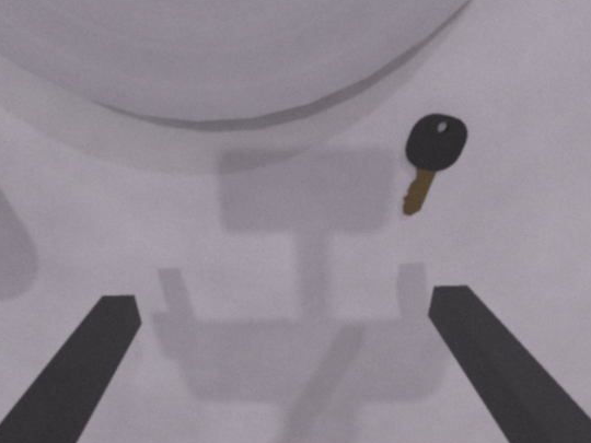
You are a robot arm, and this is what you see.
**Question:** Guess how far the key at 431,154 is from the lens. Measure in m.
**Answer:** 0.128 m

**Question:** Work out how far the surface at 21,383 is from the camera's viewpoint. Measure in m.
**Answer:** 0.185 m

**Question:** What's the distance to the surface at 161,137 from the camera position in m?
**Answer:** 0.125 m

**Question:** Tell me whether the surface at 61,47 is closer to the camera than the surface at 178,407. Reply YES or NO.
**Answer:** YES

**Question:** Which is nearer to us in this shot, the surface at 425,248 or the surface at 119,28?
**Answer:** the surface at 119,28

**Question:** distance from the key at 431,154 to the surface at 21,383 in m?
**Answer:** 0.255 m

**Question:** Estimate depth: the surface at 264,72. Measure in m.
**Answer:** 0.103 m

